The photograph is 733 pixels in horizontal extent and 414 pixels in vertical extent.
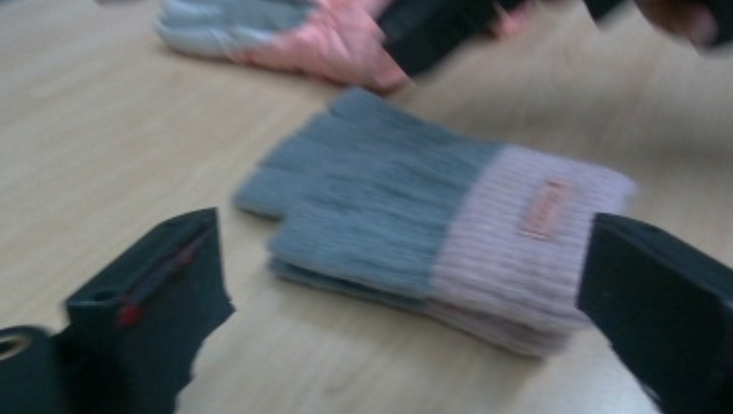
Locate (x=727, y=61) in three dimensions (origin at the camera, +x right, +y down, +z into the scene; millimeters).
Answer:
(245, -99, 300)

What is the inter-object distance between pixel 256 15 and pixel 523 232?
22.6cm

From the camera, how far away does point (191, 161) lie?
0.24 metres

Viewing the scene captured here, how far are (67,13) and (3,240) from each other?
0.28 metres

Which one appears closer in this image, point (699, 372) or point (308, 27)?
point (699, 372)

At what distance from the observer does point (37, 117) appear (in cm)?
27.1

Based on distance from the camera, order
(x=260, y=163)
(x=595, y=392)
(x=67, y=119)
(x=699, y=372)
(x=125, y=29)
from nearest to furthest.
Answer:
(x=699, y=372)
(x=595, y=392)
(x=260, y=163)
(x=67, y=119)
(x=125, y=29)

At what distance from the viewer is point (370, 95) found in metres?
0.25

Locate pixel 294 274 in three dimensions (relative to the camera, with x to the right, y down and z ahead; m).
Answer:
(-0.030, 0.028, 0.179)

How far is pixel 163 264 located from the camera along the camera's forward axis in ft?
0.24

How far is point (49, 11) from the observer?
0.39 metres

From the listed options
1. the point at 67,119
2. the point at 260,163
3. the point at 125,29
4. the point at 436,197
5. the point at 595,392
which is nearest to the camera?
the point at 595,392

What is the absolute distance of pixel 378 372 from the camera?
0.15 metres

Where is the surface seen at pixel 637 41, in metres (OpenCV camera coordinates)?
(0.198, -0.121, 0.322)

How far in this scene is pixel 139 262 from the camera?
73 mm

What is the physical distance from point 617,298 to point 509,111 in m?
0.20

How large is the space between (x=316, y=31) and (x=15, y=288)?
203 mm

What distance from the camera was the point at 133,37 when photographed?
1.139 feet

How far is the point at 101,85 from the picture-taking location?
0.30 m

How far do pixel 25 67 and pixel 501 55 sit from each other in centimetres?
34.5

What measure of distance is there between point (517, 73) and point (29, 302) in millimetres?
297

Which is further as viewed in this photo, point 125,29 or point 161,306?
point 125,29

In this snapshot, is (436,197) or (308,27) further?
(308,27)
